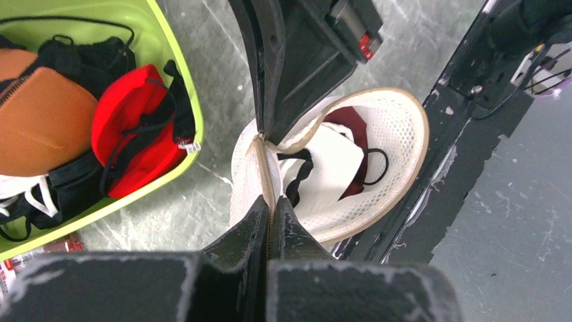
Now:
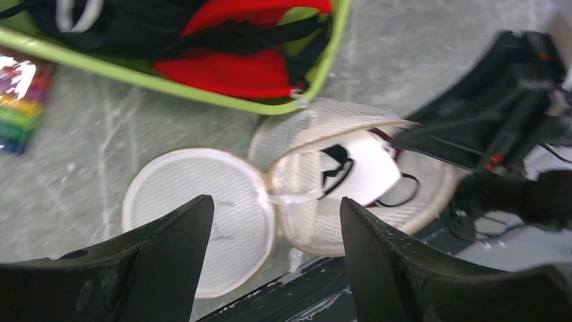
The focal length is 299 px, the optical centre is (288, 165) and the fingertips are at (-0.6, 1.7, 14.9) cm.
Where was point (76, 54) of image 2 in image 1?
[63, 225]
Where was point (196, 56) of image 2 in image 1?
[133, 165]
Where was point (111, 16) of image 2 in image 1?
[55, 194]
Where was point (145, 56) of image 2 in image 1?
[100, 195]
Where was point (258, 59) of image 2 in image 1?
[165, 137]
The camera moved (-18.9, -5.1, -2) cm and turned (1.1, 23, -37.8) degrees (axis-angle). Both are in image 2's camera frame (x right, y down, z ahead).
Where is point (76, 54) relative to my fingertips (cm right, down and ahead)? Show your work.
Match in image 1: (63, 225)
Lens distortion: small
Corrected for the turn = (63, 225) rotated by (-1.1, -23, 37.8) degrees = (-202, -26)
Parallax in x = -202 - 76 = -278 px
Pixels from centre = -202 - 288 = -490 px
Depth = (focal length * move right - pixels from centre * move ahead) / parallax = (299 * (-18.9) - (-490) * (-2)) / (-278) = (-5651.1 - 980) / (-278) = -6631.1 / (-278) = 23.9 cm
Right of the camera ~ -17.3 cm
Down from the camera ~ -9.0 cm
Offset = (right, down, depth) - fingertips = (-17.3, -9.0, 23.9) - (-0.6, 1.7, 14.9) = (-16.7, -10.7, 9.0) cm
Between the fingers? no
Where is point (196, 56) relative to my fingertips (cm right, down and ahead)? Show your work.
Match in image 1: (133, 165)
Lens distortion: small
Corrected for the turn = (133, 165) rotated by (-1.1, -23, 37.8) degrees = (-12, -5)
Parallax in x = -12 - 196 = -208 px
Pixels from centre = -12 - 288 = -300 px
Depth = (focal length * move right - pixels from centre * move ahead) / parallax = (299 * (-18.9) - (-300) * (-2)) / (-208) = (-5651.1 - 600) / (-208) = -6251.1 / (-208) = 30.1 cm
Right of the camera = (x - centre x) * depth / focal length = (196 - 288) * 30.1 / 299 = -9.3 cm
Down from the camera = (y - centre y) * depth / focal length = (56 - 165) * 30.1 / 299 = -11.0 cm
Offset = (right, down, depth) - fingertips = (-9.3, -11.0, 30.1) - (-0.6, 1.7, 14.9) = (-8.7, -12.7, 15.2) cm
Between the fingers? no
